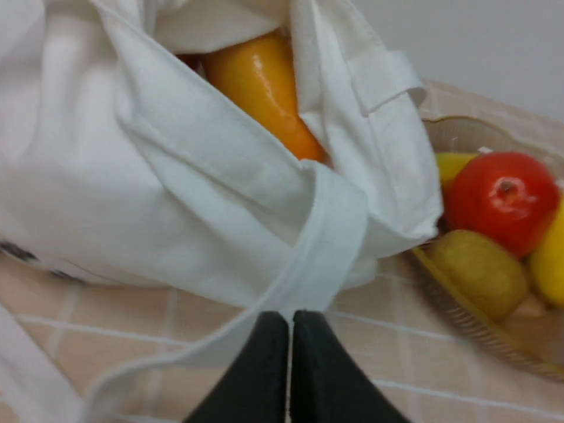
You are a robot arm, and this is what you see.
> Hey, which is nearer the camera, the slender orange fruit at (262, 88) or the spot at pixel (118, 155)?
spot at pixel (118, 155)
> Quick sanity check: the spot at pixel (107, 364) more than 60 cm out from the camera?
No.
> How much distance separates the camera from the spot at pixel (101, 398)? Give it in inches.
9.1
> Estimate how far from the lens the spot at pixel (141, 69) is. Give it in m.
0.171
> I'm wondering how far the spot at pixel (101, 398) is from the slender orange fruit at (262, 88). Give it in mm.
160
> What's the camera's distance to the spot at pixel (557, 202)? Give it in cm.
34.9
